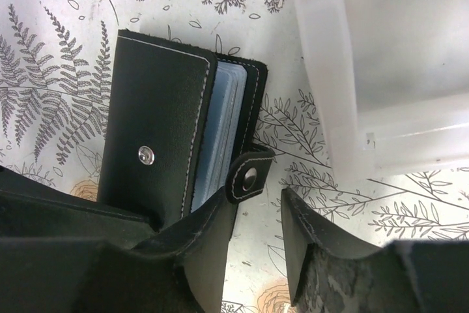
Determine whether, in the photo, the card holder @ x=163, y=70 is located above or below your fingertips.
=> In the photo, the card holder @ x=163, y=70 is above the fingertips.
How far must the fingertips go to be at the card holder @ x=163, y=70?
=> It's 75mm.
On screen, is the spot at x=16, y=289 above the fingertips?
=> No.
